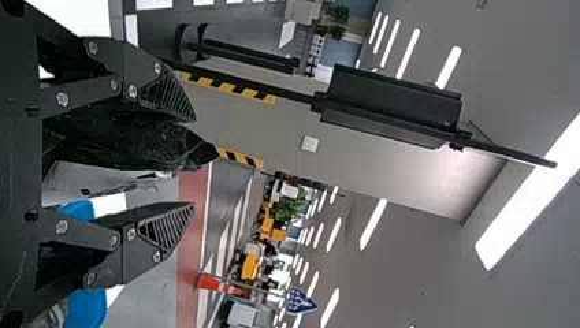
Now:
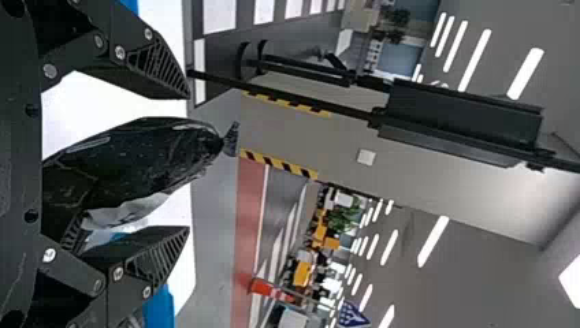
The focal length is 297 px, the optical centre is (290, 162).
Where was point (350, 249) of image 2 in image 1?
[297, 239]
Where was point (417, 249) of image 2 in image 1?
[359, 234]
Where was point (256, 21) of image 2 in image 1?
[195, 2]
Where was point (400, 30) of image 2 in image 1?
[341, 26]
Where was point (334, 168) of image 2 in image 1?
[279, 156]
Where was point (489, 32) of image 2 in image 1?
[418, 31]
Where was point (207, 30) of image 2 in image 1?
[140, 6]
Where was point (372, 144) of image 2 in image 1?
[316, 130]
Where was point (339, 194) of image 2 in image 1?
[286, 186]
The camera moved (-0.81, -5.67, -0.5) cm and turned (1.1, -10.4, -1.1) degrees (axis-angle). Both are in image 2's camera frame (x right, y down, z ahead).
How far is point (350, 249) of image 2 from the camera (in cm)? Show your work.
Match in image 1: (297, 239)
Lens distortion: small
Corrected for the turn = (297, 239) rotated by (-1.1, 10.4, 1.1) degrees = (350, 247)
Parallax in y = 247 - 249 = -2 px, too small to triangulate
Depth ~ 1073.8 cm
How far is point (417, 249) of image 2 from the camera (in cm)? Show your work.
Match in image 1: (359, 234)
Lens distortion: small
Corrected for the turn = (359, 234) rotated by (-1.1, 10.4, 1.1) degrees = (418, 247)
Parallax in y = 247 - 249 = -2 px, too small to triangulate
Depth ~ 554.5 cm
